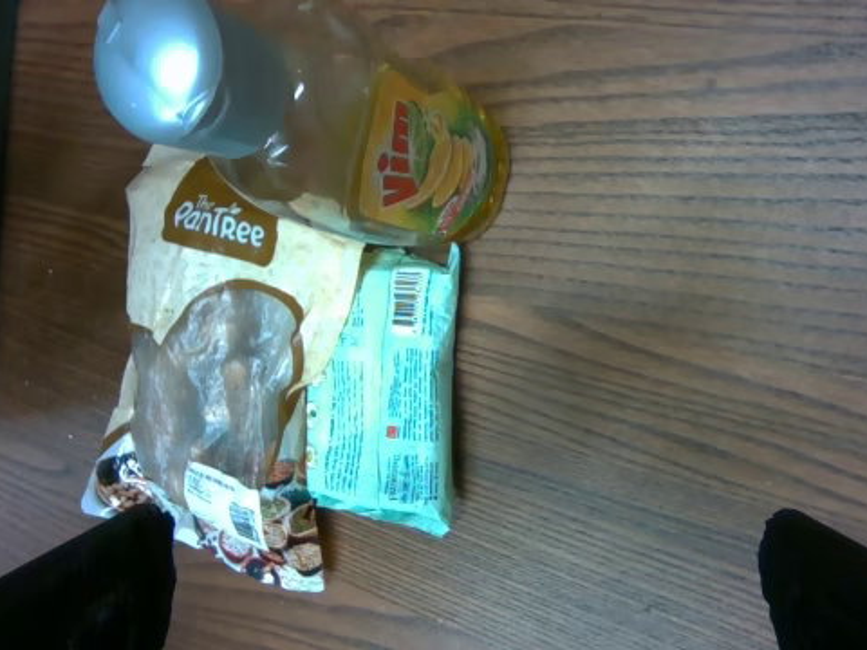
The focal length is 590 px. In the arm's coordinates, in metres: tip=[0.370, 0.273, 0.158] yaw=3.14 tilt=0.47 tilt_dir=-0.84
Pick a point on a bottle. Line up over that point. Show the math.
Bottle: at (338, 132)
Where the gripper would land: (607, 374)
Gap right in the picture ~ -0.052 m
Gap up in the picture ~ 0.078 m
Picture right, in the arm's axes = (cos(yaw), sin(yaw)) = (cos(3.14), sin(3.14)) = (-1.000, 0.002)
Picture up, in the arm's axes = (-sin(yaw), cos(yaw)) = (-0.002, -1.000)
Move = gap right * picture right + gap up * picture up = -0.052 * (-1.000, 0.002) + 0.078 * (-0.002, -1.000) = (0.052, -0.078) m
Goal = tip + move = (0.370, 0.273) + (0.052, -0.078) = (0.422, 0.195) m
Distance to move = sqrt(0.052**2 + (-0.078)**2) = 0.094 m
Lined up before moving (within 0.02 m)? 0.094 >= 0.02, so no
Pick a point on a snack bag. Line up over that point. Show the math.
Snack bag: at (242, 278)
Where the gripper would land: (607, 374)
Gap right in the picture ~ -0.165 m
Gap up in the picture ~ 0.041 m
Picture right, in the arm's axes = (cos(yaw), sin(yaw)) = (cos(3.14), sin(3.14)) = (-1.000, 0.002)
Picture up, in the arm's axes = (-sin(yaw), cos(yaw)) = (-0.002, -1.000)
Move = gap right * picture right + gap up * picture up = -0.165 * (-1.000, 0.002) + 0.041 * (-0.002, -1.000) = (0.165, -0.041) m
Goal = tip + move = (0.370, 0.273) + (0.165, -0.041) = (0.535, 0.232) m
Distance to move = sqrt(0.165**2 + (-0.041)**2) = 0.170 m
Lined up before moving (within 0.02 m)? 0.170 >= 0.02, so no
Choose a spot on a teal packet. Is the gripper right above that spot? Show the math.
Teal packet: at (380, 405)
Where the gripper would land: (607, 374)
Gap right in the picture ~ -0.097 m
Gap up in the picture ~ -0.016 m
Picture right, in the arm's axes = (cos(yaw), sin(yaw)) = (cos(3.14), sin(3.14)) = (-1.000, 0.002)
Picture up, in the arm's axes = (-sin(yaw), cos(yaw)) = (-0.002, -1.000)
Move = gap right * picture right + gap up * picture up = -0.097 * (-1.000, 0.002) + (-0.016) * (-0.002, -1.000) = (0.097, 0.016) m
Goal = tip + move = (0.370, 0.273) + (0.097, 0.016) = (0.467, 0.289) m
Distance to move = sqrt(0.097**2 + 0.016**2) = 0.098 m
Lined up (within 0.02 m)? 0.098 >= 0.02, so no
